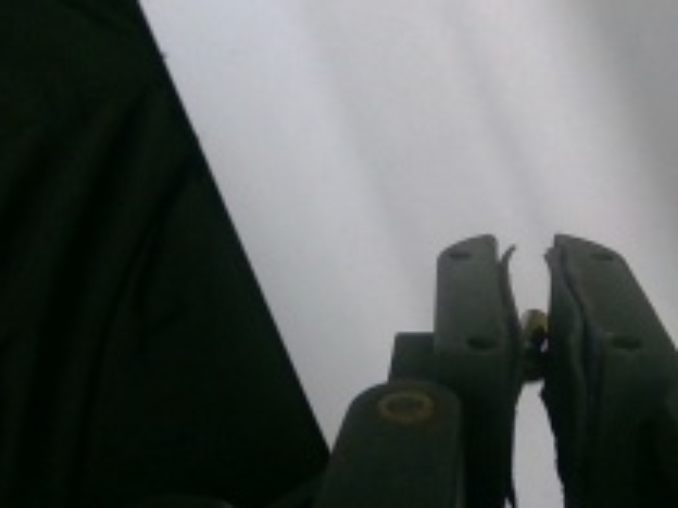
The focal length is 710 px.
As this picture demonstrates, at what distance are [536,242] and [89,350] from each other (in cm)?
23.5

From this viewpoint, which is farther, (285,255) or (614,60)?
(285,255)

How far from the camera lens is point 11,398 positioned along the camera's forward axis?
377 millimetres

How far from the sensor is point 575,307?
9.1 centimetres

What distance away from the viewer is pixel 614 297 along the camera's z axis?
3.52 inches

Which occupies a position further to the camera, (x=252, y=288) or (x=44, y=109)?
(x=44, y=109)

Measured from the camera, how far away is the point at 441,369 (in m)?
0.080

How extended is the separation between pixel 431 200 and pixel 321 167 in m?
0.047

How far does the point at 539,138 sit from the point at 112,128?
8.81 inches

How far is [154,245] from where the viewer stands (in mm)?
380

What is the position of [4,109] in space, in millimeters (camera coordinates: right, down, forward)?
(-160, -70, 382)

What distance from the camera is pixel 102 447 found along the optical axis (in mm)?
384

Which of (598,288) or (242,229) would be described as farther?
(242,229)

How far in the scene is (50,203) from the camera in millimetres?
378

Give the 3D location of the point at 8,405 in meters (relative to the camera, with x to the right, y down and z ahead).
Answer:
(-0.159, 0.075, 0.377)

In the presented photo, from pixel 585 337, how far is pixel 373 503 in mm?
39

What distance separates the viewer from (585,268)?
101mm
